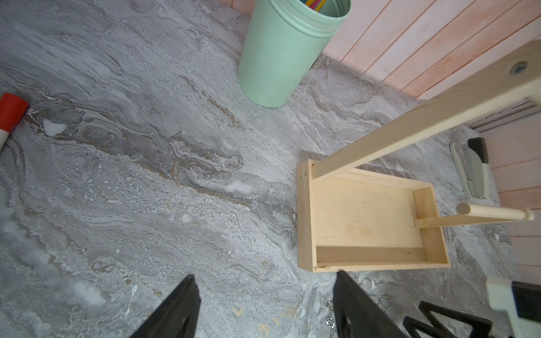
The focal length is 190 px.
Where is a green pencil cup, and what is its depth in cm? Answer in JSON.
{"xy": [290, 34], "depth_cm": 20.9}
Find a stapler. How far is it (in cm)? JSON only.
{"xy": [470, 155], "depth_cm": 48.0}
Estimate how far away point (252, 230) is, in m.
0.269
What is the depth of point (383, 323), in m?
0.062
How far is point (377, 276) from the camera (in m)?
0.325
